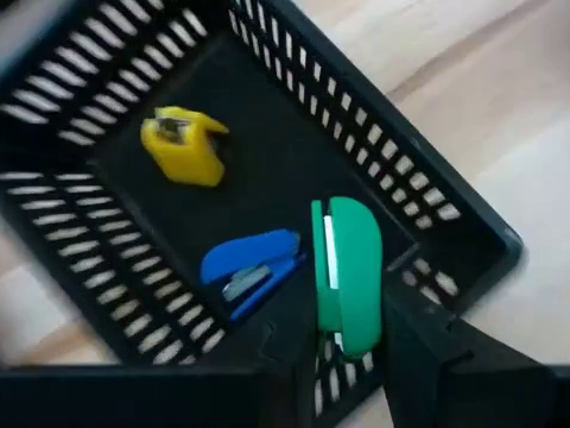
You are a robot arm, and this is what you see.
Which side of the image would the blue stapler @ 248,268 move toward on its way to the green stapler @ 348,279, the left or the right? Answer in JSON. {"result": "right"}
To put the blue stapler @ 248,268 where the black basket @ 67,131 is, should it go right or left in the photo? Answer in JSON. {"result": "left"}
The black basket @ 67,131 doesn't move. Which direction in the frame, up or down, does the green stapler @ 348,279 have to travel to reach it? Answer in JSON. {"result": "up"}
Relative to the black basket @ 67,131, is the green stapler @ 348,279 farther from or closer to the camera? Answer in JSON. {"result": "closer"}
